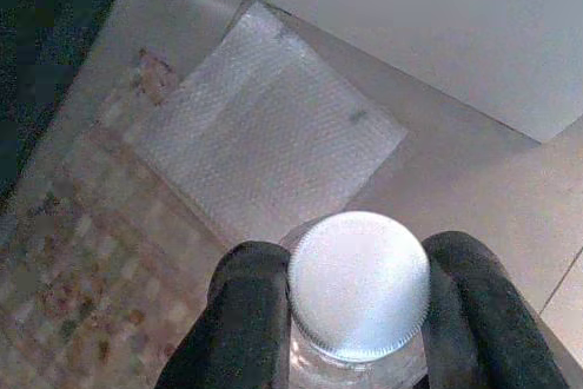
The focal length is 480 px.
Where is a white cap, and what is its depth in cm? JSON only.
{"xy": [358, 266], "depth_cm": 8.8}
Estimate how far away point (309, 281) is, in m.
0.088
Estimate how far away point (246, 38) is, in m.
0.688
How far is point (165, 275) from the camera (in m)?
0.715
